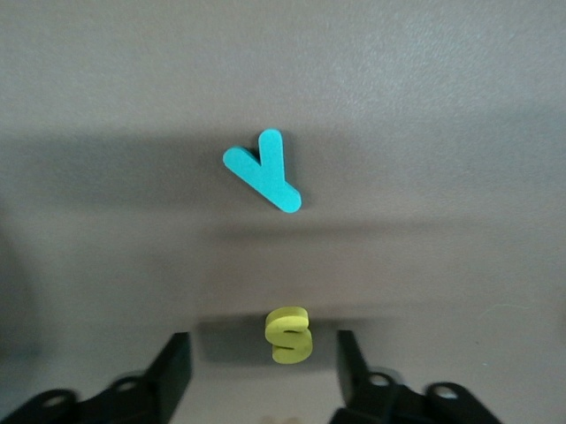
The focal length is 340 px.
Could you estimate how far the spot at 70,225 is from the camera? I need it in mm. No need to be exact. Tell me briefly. Maybe 142 millimeters.
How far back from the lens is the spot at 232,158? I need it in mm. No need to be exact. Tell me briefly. 129 millimeters or so.
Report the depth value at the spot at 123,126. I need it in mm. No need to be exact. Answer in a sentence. It's roughly 131 millimeters from the lens.
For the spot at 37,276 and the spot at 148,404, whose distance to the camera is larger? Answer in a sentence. The farther one is the spot at 37,276.
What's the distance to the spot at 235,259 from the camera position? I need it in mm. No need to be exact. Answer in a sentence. The spot at 235,259 sits about 147 millimeters away.
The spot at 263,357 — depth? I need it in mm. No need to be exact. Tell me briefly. Close to 160 millimeters.
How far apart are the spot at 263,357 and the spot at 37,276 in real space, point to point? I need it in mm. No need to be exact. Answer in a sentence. They're about 106 millimeters apart.
